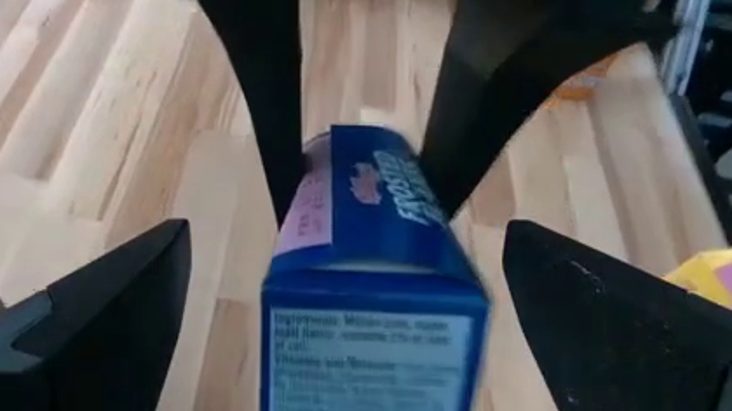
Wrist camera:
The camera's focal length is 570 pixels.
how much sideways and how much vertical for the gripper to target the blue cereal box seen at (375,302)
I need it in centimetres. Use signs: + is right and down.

[+0.3, +0.4]

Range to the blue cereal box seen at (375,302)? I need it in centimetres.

10.0

